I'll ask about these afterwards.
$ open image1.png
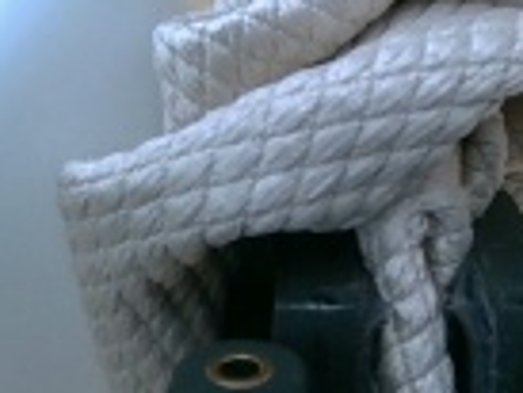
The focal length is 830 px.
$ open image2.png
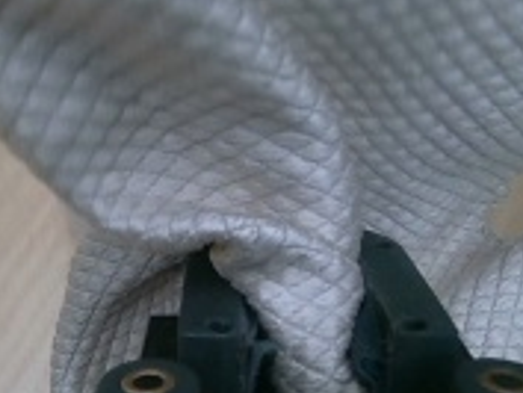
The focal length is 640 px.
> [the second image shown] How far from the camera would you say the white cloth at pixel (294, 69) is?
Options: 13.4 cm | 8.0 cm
8.0 cm
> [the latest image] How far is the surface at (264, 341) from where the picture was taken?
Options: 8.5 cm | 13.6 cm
8.5 cm
